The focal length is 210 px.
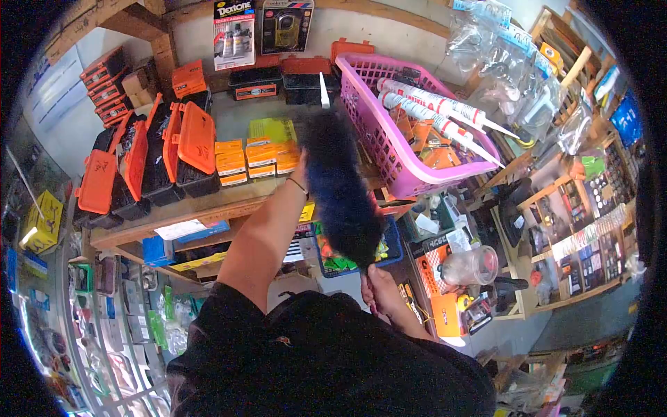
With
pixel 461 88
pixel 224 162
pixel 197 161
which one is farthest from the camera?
pixel 461 88

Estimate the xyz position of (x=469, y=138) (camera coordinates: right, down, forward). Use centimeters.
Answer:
(32.6, -16.6, 38.2)

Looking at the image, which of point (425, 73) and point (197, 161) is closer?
point (197, 161)

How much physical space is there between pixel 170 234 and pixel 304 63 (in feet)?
1.856

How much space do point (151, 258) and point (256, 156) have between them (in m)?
0.487

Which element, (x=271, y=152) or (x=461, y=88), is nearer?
(x=271, y=152)

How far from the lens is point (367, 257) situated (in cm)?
38.7

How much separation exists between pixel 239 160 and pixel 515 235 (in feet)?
7.524

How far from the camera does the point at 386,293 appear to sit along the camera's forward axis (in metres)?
0.380

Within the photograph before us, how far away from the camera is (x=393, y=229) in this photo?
86.7cm

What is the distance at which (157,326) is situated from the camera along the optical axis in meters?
0.600

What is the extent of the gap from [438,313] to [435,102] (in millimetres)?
810

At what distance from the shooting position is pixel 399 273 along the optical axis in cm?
101.9

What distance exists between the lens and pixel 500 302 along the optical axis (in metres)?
1.575

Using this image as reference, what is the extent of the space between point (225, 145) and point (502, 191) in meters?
2.202

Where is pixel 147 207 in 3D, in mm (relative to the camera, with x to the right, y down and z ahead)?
(-368, -11, 327)

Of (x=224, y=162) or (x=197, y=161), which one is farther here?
(x=224, y=162)

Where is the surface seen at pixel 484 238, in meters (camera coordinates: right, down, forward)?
(1.735, 0.289, 1.842)

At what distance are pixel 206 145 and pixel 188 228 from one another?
6.90 inches

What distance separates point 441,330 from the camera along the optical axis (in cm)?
72.9

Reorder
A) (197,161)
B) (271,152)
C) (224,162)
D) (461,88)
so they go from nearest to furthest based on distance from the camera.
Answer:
(197,161), (224,162), (271,152), (461,88)

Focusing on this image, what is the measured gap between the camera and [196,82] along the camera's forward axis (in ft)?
1.268

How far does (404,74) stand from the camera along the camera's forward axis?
0.517 meters
